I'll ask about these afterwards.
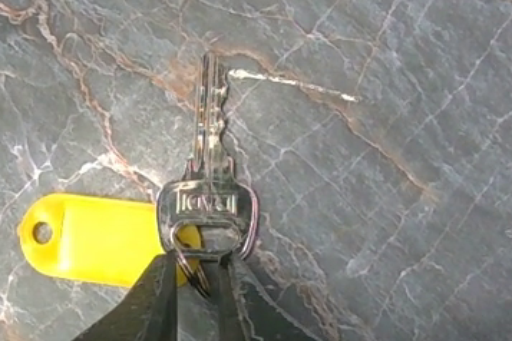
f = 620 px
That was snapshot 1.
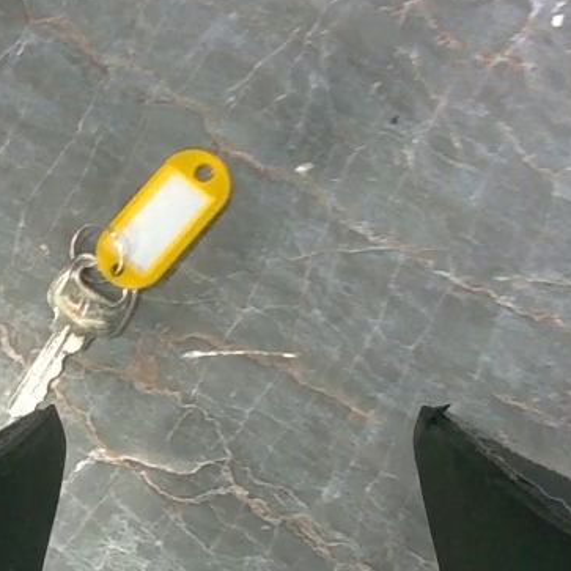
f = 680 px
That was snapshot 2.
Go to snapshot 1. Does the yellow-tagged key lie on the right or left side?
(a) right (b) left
(b) left
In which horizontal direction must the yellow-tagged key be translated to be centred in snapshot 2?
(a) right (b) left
(a) right
